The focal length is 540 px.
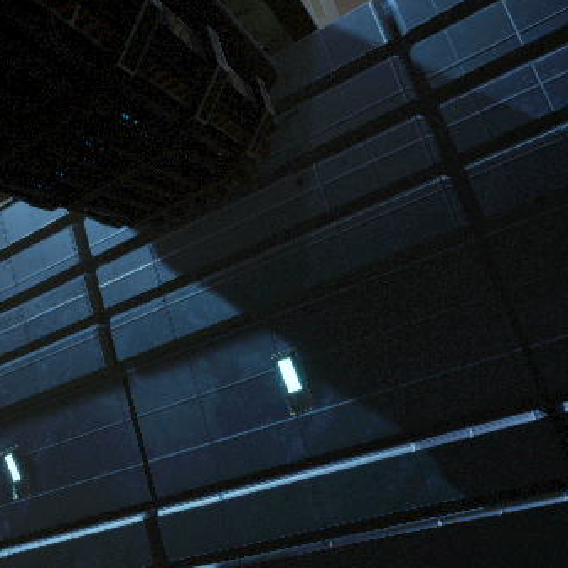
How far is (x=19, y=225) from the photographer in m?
9.90

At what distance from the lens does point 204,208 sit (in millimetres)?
8521

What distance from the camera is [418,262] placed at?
736 centimetres

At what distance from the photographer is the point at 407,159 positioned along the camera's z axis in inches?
288

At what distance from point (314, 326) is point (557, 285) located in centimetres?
319

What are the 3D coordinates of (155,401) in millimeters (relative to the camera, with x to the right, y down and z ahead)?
(-2099, 1927, 8753)

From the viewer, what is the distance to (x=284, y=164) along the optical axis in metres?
8.01

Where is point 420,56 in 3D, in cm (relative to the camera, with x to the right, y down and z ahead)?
(184, -308, 735)

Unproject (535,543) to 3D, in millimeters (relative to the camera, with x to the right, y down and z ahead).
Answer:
(2947, 3054, 6412)

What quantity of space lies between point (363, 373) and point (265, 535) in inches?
106

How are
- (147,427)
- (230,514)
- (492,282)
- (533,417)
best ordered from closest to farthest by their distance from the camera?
(533,417), (492,282), (230,514), (147,427)

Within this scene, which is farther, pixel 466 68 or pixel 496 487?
pixel 466 68

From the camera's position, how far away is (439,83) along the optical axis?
23.7 feet

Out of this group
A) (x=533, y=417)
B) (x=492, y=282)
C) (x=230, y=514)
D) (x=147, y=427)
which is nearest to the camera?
(x=533, y=417)

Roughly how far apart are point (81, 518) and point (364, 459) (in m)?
5.19

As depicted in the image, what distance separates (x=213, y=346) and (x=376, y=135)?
3.98 metres

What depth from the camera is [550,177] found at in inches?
262

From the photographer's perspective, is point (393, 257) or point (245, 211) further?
point (245, 211)

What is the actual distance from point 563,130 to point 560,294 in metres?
1.99

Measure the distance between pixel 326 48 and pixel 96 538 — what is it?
8.48m

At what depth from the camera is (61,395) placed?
9.50 meters

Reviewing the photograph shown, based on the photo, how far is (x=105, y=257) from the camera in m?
9.19

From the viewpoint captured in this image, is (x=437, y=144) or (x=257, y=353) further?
(x=257, y=353)
